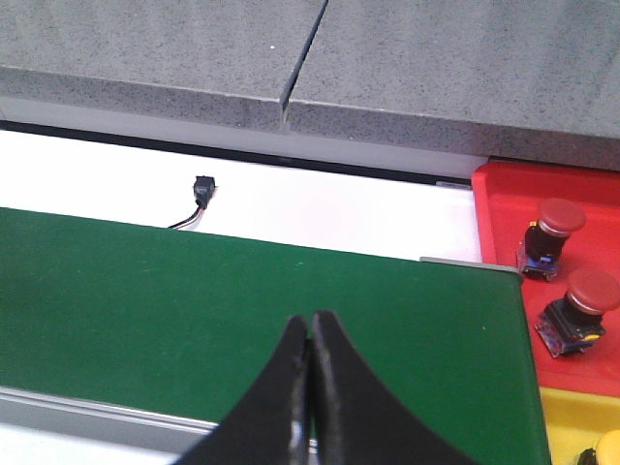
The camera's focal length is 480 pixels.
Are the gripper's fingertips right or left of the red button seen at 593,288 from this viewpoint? left
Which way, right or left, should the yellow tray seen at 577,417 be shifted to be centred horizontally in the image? left
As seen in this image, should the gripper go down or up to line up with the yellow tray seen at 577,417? down
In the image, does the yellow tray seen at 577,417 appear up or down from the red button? down
